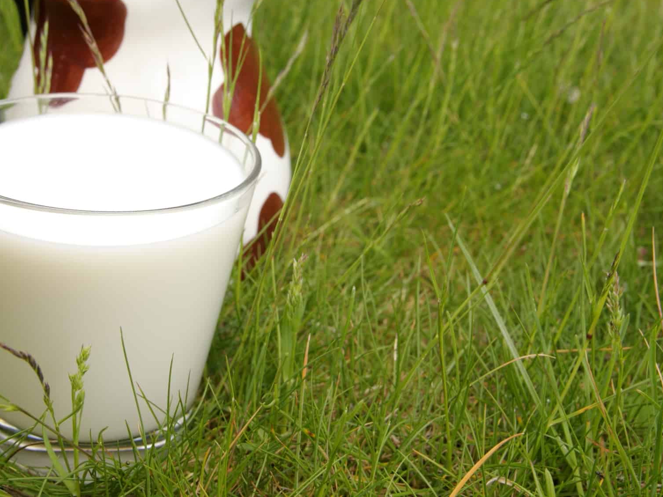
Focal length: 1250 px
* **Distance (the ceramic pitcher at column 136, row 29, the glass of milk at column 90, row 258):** 11 centimetres
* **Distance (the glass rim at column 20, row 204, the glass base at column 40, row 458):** 8 centimetres
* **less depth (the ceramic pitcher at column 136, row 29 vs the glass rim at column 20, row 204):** the glass rim
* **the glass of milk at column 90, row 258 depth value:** 32 centimetres
